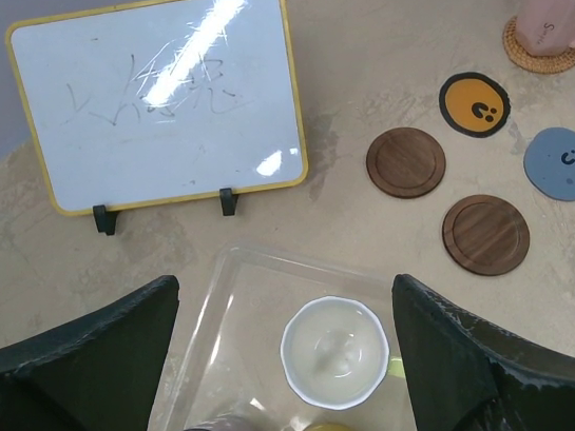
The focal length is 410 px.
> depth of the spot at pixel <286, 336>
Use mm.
320
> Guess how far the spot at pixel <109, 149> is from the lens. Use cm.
46.4
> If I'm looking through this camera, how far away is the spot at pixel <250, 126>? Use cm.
44.8
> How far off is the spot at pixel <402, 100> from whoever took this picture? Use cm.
50.1
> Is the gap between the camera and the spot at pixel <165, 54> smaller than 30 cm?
No.
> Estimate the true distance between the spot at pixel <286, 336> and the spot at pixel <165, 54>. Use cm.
31.6
